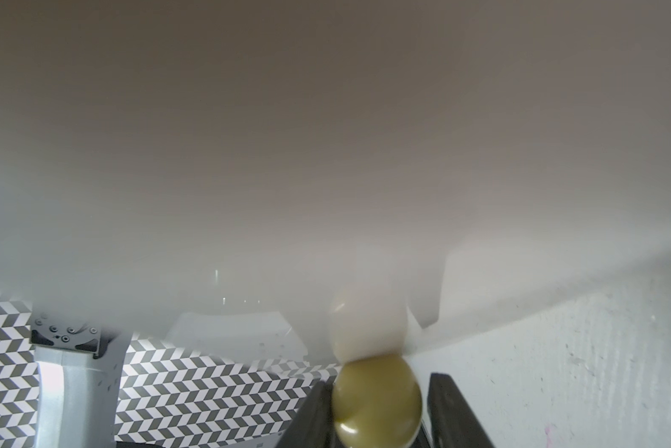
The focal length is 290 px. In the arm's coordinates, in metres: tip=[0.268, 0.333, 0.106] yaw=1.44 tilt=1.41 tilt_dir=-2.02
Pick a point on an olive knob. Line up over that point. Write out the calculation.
Olive knob: pixel (376, 407)
Where the gripper would land: (619, 352)
Gap right in the image ≈ 0.020 m (measured parallel to the ground, though from here the point appears left of the landing spot)
Gap up in the image ≈ 0.008 m (measured parallel to the ground, though from here the point appears below the landing spot)
Image right, in the arm's axes = (cos(yaw), sin(yaw)) = (cos(1.44), sin(1.44)) = (0.130, 0.991)
Image up, in the arm's axes = (-sin(yaw), cos(yaw)) = (-0.991, 0.130)
Move = gap right × image right + gap up × image up = 0.020 × (0.130, 0.991) + 0.008 × (-0.991, 0.130) = (-0.005, 0.021) m
New position = tip + move = (0.268, 0.333) + (-0.005, 0.021) = (0.263, 0.354) m
Length of the move = √((-0.005)² + 0.021²) = 0.022 m
Lined up before moving (within 0.02 m)? 0.022 ≥ 0.02, so no
